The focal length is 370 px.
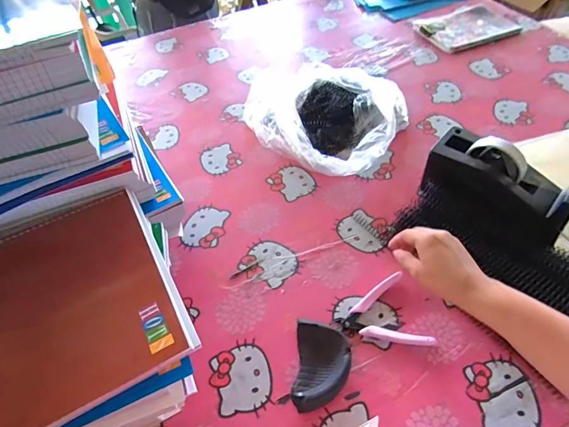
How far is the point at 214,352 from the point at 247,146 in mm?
393

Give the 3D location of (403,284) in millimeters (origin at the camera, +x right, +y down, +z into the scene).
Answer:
(166, 99, 513)

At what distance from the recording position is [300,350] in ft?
1.521

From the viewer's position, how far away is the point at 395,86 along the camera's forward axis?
0.748 metres

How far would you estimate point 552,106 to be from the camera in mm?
733

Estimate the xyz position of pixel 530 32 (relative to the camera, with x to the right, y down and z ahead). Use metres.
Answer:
(0.618, -0.456, 0.928)

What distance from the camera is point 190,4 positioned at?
1.459 meters

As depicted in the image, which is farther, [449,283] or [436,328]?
[436,328]

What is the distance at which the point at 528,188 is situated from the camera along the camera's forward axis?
0.509m

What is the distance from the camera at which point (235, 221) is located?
613 mm

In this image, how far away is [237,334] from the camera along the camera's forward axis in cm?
49.2

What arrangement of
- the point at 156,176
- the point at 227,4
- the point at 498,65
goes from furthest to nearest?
the point at 227,4
the point at 498,65
the point at 156,176

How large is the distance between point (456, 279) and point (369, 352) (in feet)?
0.478

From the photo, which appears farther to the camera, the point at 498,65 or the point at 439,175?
the point at 498,65

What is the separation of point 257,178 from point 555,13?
2411 mm

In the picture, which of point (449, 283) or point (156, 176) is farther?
point (156, 176)

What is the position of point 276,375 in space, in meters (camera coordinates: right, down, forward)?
(-0.010, 0.201, 0.458)

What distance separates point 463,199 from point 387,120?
202 mm

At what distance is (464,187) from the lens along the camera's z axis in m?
0.541

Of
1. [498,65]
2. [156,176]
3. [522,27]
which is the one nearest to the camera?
[156,176]

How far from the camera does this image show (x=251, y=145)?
0.719m

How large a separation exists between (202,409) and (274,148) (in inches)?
17.18

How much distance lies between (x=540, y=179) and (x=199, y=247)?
1.662 feet
